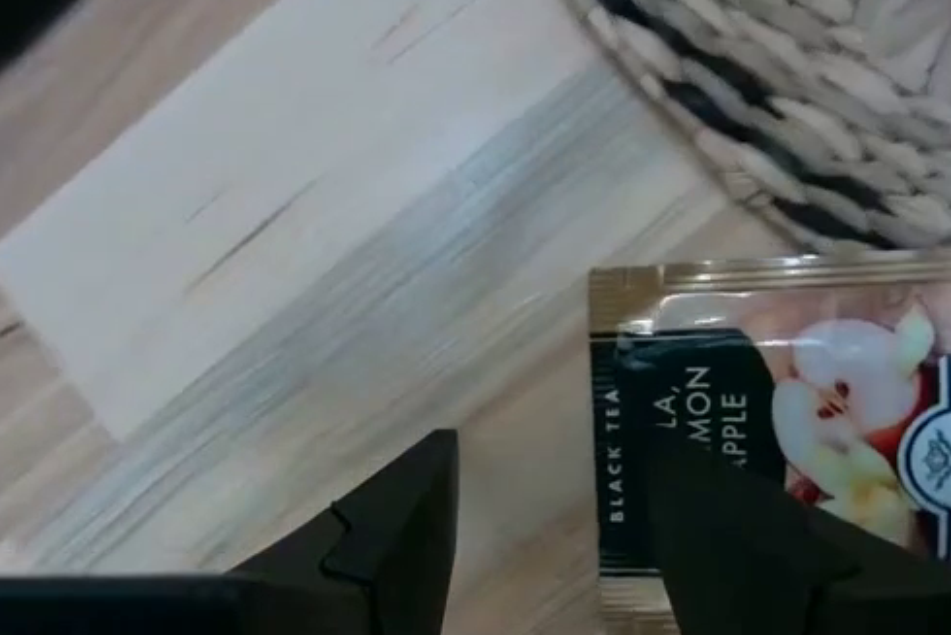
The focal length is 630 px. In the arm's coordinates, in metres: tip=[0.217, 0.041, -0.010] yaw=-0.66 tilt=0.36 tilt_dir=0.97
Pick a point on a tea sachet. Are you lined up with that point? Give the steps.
Tea sachet: at (843, 451)
Spot straight below the gripper: (555, 459)
Gap right in the image: about 0.047 m
Gap up in the image: about 0.003 m
Image right, in the arm's axes = (cos(yaw), sin(yaw)) = (cos(-0.66), sin(-0.66)) = (0.790, -0.613)
Image up, in the arm's axes = (-sin(yaw), cos(yaw)) = (0.613, 0.790)
Move = gap right * image right + gap up * image up = 0.047 * (0.790, -0.613) + 0.003 * (0.613, 0.790) = (0.039, -0.026) m
Goal = tip + move = (0.217, 0.041) + (0.039, -0.026) = (0.256, 0.015) m
Length of the move = sqrt(0.039^2 + (-0.026)^2) = 0.047 m
Lined up (within 0.02 m)? 0.047 >= 0.02, so no
